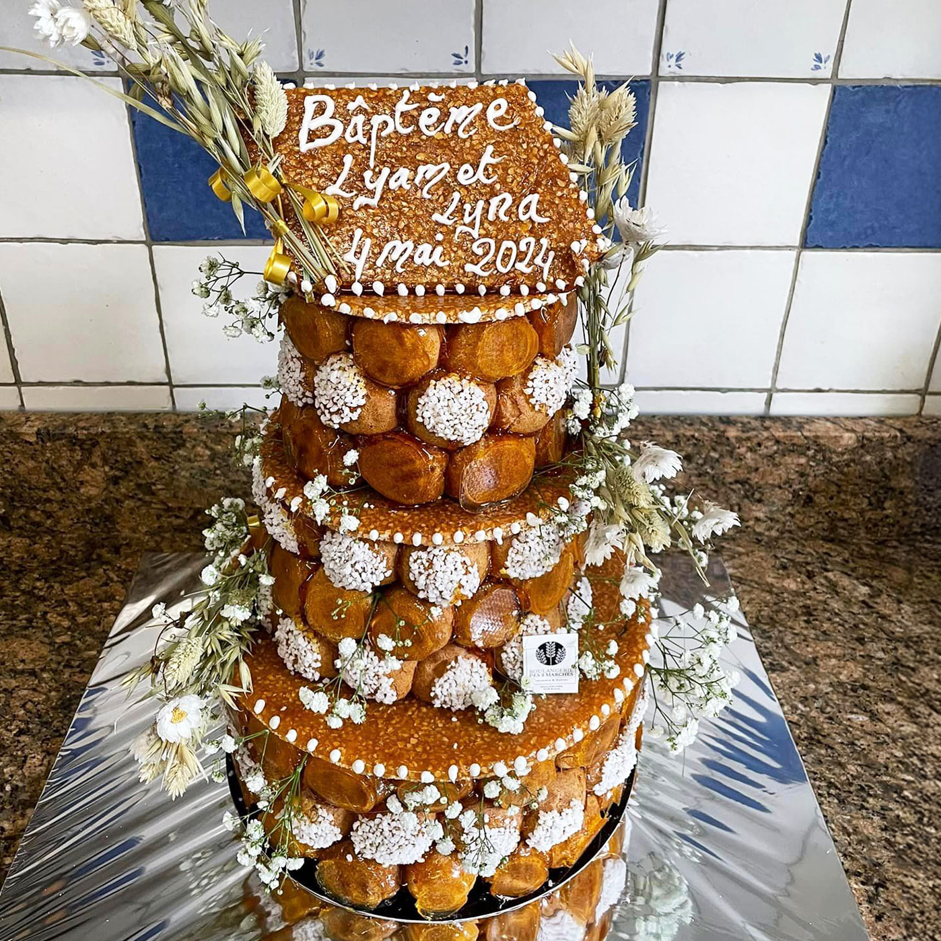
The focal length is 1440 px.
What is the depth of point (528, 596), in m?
0.740
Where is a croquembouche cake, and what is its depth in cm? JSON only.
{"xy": [413, 465], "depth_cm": 70.4}
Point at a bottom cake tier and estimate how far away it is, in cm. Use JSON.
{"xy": [437, 787], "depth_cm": 72.8}
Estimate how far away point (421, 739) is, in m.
0.731
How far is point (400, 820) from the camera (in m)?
0.735
